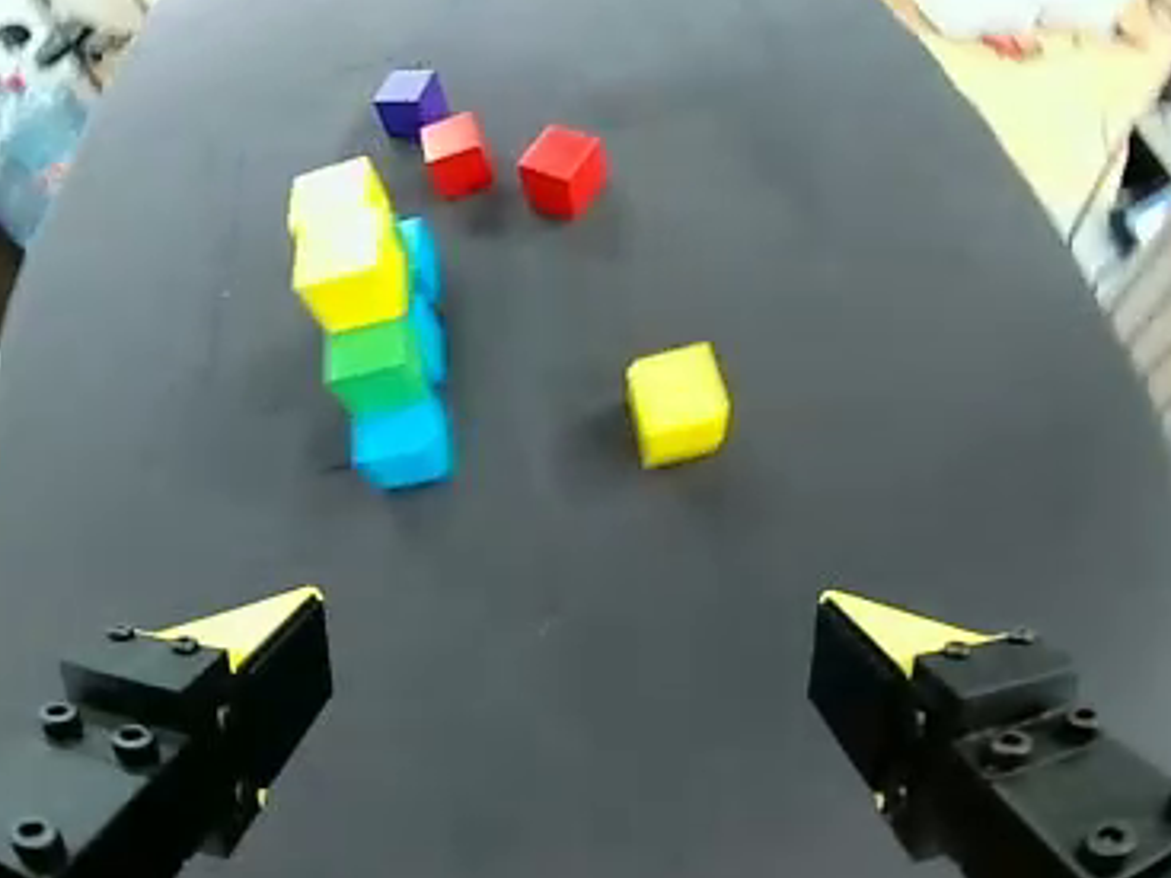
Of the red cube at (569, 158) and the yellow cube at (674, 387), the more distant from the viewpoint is the red cube.
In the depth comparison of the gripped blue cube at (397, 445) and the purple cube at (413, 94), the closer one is the gripped blue cube.
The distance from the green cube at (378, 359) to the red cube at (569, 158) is 146 millimetres.
